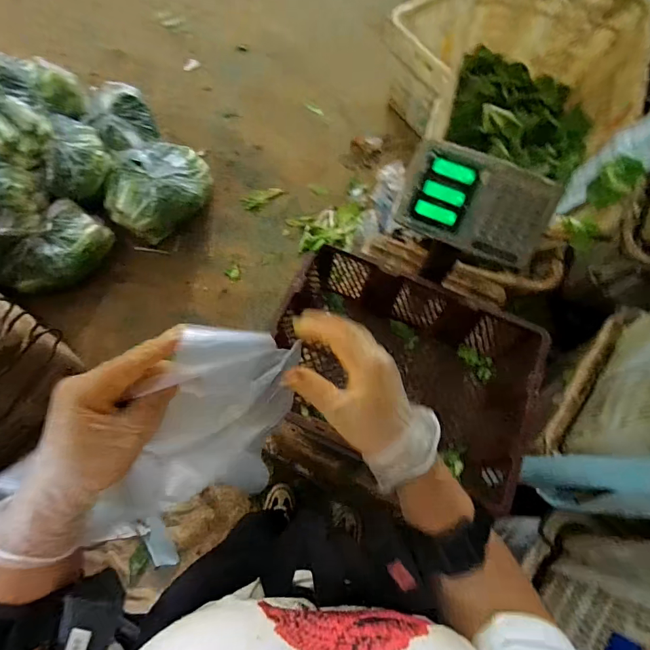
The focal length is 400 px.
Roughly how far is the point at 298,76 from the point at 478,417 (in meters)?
1.775

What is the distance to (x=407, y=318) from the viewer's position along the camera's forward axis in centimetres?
83.8

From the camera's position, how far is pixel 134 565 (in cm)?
112.4

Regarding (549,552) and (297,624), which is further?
(549,552)

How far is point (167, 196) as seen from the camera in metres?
1.387

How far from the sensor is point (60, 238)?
1.291 metres

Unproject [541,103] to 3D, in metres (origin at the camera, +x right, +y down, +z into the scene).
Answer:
(0.637, -0.650, 1.162)

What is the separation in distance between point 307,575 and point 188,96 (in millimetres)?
2003

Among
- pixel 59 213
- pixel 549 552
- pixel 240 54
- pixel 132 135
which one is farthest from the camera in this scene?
pixel 240 54

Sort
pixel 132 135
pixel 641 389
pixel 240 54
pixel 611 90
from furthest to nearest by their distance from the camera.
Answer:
pixel 240 54
pixel 132 135
pixel 611 90
pixel 641 389

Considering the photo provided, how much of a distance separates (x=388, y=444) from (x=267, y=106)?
74.32 inches

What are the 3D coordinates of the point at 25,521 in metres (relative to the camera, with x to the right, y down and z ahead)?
(-0.191, 0.125, 0.252)

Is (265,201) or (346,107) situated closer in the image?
(265,201)

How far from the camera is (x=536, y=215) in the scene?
0.640m

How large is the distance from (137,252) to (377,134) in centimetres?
110.7

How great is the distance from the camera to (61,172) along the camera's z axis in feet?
4.350

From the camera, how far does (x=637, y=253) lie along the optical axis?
41.10 inches

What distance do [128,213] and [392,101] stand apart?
3.953ft

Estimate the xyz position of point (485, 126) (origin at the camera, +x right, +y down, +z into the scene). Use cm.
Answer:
(47.8, -58.9, 117.4)

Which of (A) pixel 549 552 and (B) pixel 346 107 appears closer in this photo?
(A) pixel 549 552

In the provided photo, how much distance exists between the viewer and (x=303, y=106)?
180.9 cm

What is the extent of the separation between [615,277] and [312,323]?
46.99 inches

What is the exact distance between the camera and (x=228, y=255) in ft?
4.991
